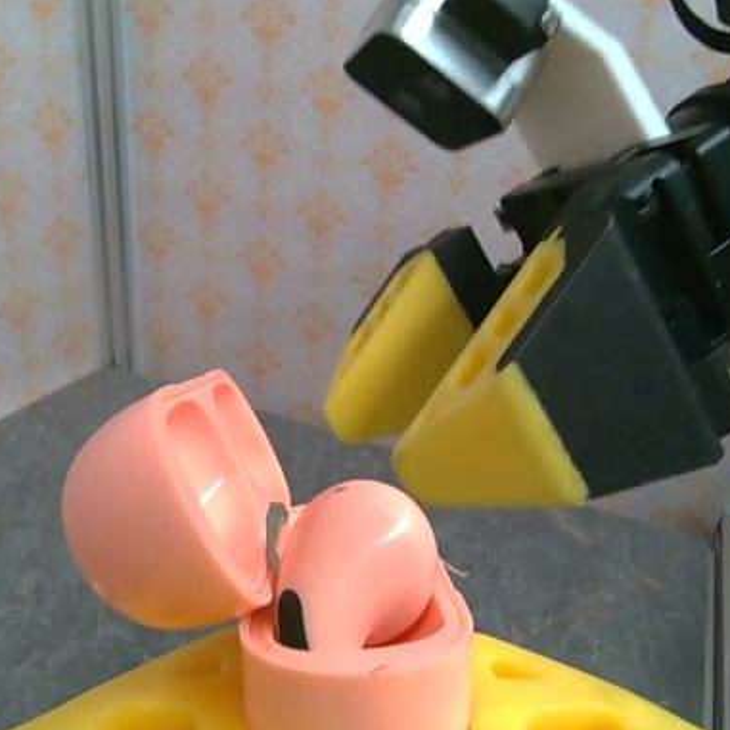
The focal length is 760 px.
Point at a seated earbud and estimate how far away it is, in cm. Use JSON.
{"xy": [361, 556], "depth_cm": 6.8}
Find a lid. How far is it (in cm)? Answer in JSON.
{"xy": [177, 479], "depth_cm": 5.9}
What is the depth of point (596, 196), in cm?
16.5
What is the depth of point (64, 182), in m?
0.836
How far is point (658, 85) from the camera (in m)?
0.631
